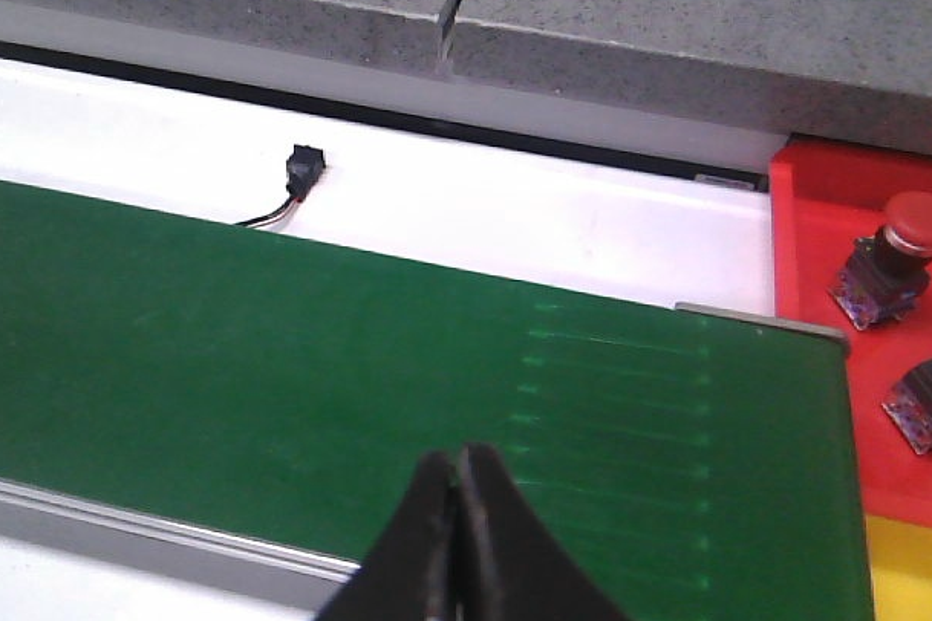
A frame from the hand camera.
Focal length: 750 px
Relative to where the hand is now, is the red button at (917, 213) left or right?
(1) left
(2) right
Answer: 2
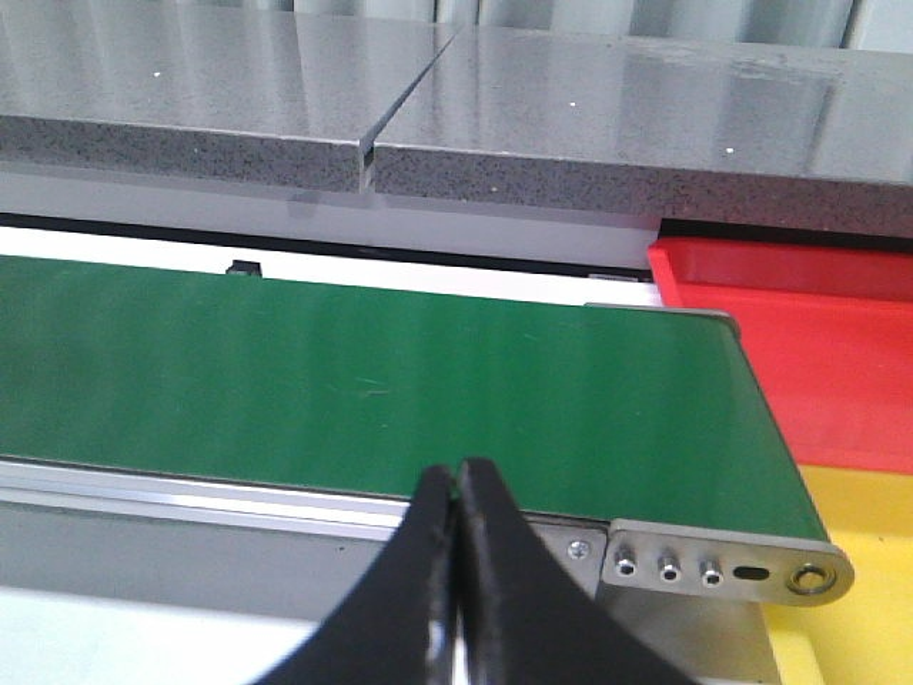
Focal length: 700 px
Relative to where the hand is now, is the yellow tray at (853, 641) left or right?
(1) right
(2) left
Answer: 1
